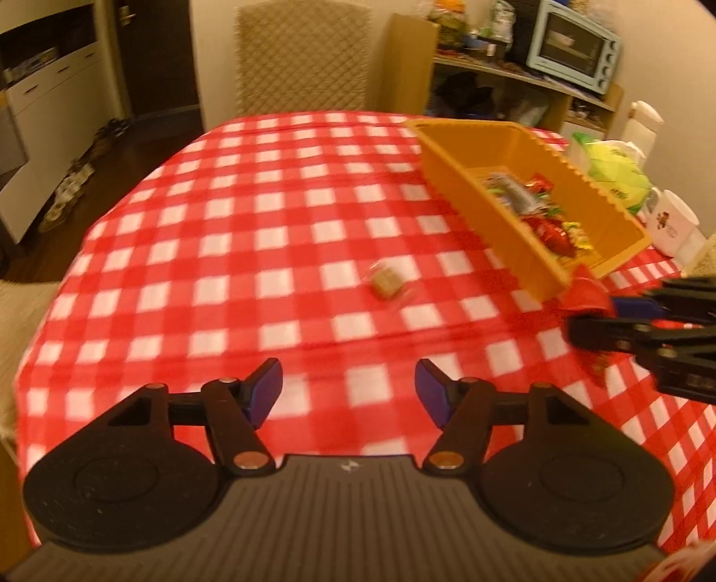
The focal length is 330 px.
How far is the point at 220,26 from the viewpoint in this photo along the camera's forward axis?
872mm

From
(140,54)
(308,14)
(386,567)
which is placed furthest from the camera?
(140,54)

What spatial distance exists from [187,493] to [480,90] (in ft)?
4.765

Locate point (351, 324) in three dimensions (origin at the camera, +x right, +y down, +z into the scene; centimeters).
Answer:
(0.1, 3.1, 25.3)

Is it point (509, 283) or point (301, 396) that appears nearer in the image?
point (301, 396)

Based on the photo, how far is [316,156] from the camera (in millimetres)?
416

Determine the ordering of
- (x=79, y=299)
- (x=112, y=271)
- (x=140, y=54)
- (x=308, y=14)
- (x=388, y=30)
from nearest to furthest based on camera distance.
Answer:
(x=79, y=299) → (x=112, y=271) → (x=308, y=14) → (x=388, y=30) → (x=140, y=54)

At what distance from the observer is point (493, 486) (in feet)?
0.162

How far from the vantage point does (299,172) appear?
1.270 feet

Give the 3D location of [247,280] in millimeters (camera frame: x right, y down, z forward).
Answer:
(-87, -2, 275)

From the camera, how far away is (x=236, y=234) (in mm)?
311

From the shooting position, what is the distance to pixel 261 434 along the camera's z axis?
0.636 ft

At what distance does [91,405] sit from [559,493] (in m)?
0.277

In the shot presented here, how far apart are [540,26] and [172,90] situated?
276.5 cm

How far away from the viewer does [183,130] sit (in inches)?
83.73

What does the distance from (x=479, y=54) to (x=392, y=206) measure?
0.945m

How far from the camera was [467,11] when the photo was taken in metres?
0.934

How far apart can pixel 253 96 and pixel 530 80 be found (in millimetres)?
920

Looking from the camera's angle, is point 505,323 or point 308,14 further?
point 308,14

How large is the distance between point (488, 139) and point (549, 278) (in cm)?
26.1

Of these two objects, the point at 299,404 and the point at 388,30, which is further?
the point at 388,30

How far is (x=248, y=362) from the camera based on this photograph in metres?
0.225

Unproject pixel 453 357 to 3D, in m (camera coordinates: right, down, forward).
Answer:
(0.078, 0.056, 0.239)
